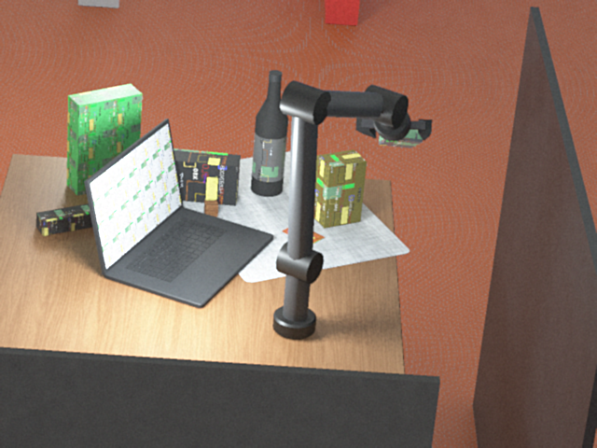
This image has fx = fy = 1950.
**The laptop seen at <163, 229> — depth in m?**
4.34

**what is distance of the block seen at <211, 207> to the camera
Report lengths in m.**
4.41

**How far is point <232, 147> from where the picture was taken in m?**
6.13

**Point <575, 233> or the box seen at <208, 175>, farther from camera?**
box seen at <208, 175>

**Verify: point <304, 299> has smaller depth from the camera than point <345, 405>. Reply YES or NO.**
NO.

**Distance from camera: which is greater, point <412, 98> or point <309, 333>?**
point <412, 98>

